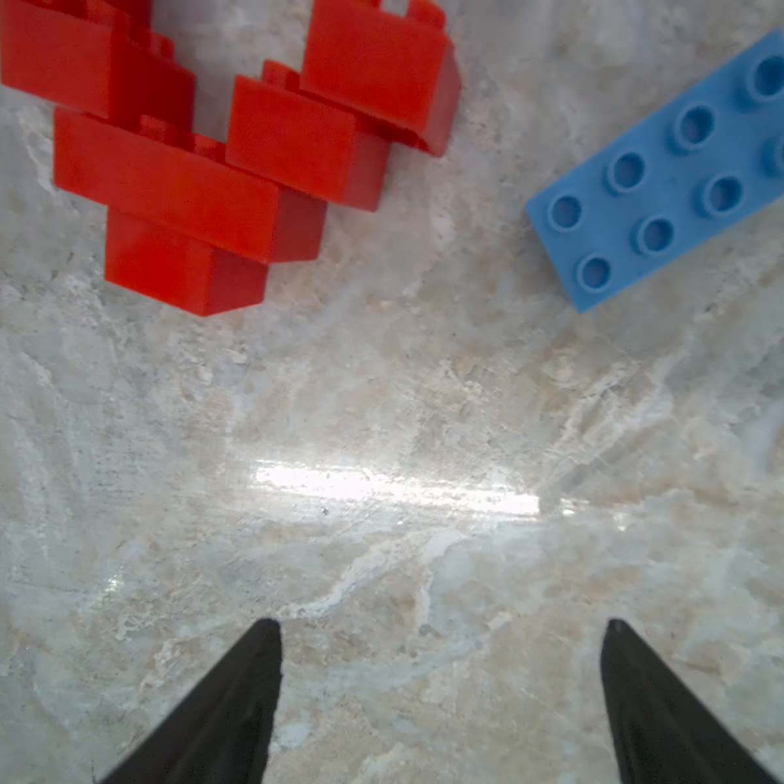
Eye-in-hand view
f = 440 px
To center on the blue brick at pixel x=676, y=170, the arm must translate right.
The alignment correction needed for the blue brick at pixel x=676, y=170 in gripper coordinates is 54 millimetres right and 85 millimetres up.
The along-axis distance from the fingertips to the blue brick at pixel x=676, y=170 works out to 57 millimetres.
